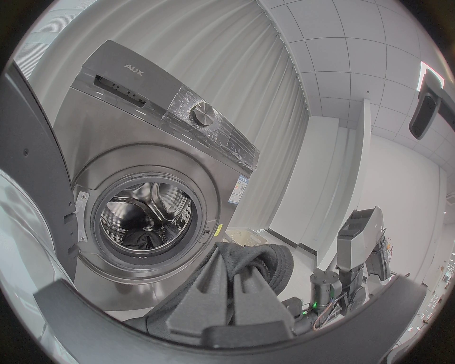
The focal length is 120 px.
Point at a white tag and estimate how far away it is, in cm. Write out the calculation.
Location: (242, 181)
Opposite edges: (232, 203), (244, 177)
Size in the image = sqrt((244 - 232)**2 + (203 - 177)**2) = 29 px
Actual size ~ 11.1 cm
Distance from the camera = focal length * actual size / size in the image = 120 * 11.1 / 29 = 45.9 cm
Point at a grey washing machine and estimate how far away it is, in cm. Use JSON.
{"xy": [160, 168], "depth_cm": 26.9}
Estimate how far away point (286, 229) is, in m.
2.224
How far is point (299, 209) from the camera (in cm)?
218.6
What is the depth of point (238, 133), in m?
0.381
